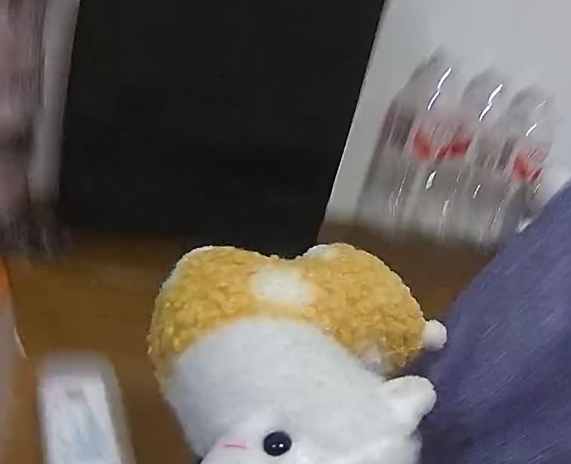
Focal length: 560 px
Between point (56, 31) and point (212, 434), the nearer to the camera turns out to be point (212, 434).
Of point (303, 214) and point (210, 434), the shallower in depth is point (210, 434).
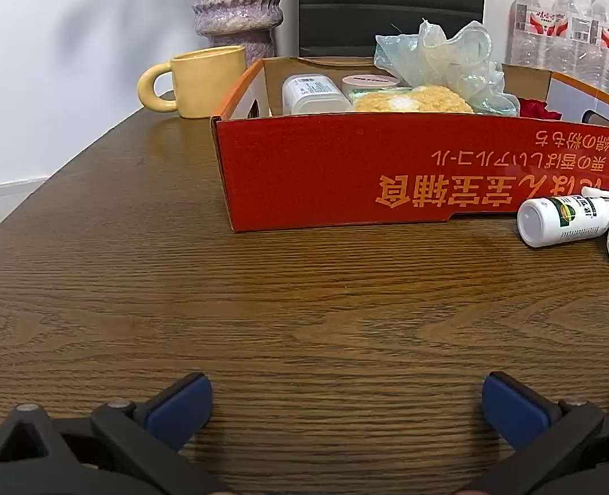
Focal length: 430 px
Between point (50, 345) and point (33, 397), the nearer to the camera turns out to be point (33, 397).
Of point (11, 227) and point (111, 36), the shallower in depth is point (11, 227).
